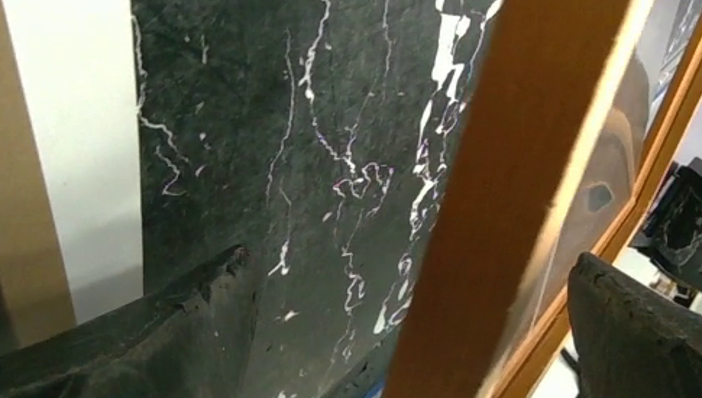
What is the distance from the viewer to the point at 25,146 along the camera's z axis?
9.8cm

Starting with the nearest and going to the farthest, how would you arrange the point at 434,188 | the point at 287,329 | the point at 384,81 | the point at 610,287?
the point at 610,287 → the point at 384,81 → the point at 287,329 → the point at 434,188

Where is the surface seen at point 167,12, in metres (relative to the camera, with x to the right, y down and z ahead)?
(-0.030, -0.031, 0.108)

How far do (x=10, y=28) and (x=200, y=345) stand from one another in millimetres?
57

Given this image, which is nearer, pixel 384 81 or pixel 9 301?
pixel 9 301

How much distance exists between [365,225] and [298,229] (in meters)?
0.043

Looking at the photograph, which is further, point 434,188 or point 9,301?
point 434,188

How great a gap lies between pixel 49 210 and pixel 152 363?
0.035 m

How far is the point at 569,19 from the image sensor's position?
85mm

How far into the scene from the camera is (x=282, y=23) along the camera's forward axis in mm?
132

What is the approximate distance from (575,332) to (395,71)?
0.290ft

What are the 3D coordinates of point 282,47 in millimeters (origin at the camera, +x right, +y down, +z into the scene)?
(-14, -33, 136)

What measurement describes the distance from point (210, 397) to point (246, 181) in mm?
55

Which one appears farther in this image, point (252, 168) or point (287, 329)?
point (287, 329)

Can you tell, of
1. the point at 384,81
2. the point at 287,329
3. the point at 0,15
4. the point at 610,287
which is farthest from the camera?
the point at 287,329

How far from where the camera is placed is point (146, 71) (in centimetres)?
11.3

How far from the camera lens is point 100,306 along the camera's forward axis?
13.5 cm

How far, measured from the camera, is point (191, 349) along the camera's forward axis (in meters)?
0.107

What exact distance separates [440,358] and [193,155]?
65 mm

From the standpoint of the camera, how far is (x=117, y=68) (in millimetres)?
101

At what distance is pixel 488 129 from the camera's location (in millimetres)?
97

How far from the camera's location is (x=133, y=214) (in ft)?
0.409

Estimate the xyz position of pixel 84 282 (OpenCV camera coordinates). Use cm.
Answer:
(-5.0, 1.6, 12.6)
